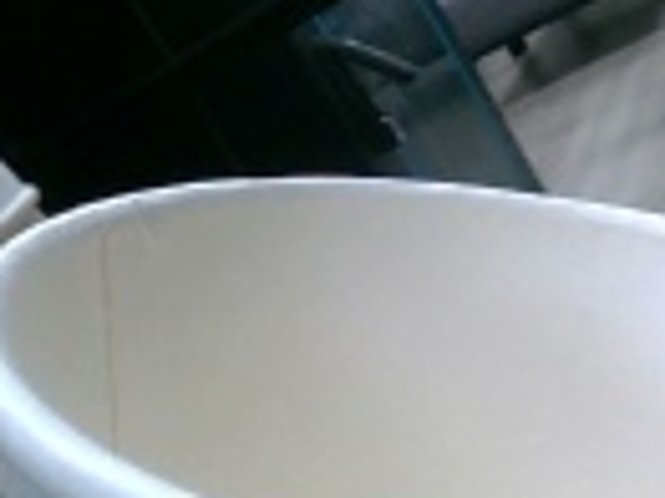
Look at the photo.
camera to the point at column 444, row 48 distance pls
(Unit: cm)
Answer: 205.3 centimetres
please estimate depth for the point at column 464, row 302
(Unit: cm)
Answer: 12.8 centimetres
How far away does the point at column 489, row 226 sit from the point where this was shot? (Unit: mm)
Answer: 128 millimetres
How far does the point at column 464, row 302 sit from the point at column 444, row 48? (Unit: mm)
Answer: 1969 millimetres
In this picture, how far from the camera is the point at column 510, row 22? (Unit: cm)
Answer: 333.6 centimetres
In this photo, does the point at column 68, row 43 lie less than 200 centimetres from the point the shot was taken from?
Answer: Yes
